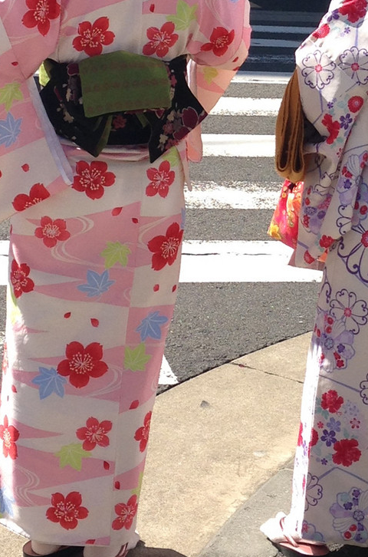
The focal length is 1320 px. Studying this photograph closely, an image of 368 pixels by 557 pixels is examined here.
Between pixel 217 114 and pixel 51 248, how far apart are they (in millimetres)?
5626

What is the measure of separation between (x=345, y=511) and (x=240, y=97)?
6113 millimetres

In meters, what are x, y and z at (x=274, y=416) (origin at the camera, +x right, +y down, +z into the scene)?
(0.29, 0.44, 4.21)

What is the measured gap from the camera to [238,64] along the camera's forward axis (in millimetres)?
3259

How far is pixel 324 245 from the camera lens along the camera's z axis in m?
3.13

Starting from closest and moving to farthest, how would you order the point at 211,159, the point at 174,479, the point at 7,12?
the point at 7,12
the point at 174,479
the point at 211,159

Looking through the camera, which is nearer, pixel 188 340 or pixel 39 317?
pixel 39 317

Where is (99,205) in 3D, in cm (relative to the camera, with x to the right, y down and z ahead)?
(-20, -17, 304)

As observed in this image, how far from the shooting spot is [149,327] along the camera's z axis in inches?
125

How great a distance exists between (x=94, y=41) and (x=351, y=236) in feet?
2.49

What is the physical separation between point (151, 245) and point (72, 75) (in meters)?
0.45

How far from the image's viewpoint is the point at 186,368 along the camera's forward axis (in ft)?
15.3

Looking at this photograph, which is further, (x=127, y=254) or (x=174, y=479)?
(x=174, y=479)

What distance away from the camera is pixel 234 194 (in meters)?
6.85

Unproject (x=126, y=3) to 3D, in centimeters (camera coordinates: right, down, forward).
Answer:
(-13, -62, 292)

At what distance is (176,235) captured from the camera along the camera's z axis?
317 centimetres

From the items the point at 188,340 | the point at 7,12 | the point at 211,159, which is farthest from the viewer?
the point at 211,159

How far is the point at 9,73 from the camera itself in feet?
9.59

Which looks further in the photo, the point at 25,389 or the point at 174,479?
the point at 174,479

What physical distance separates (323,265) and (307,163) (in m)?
0.27

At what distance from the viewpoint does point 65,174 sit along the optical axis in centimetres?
298

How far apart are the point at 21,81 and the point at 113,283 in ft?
1.69

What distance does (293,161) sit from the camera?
3.07 m
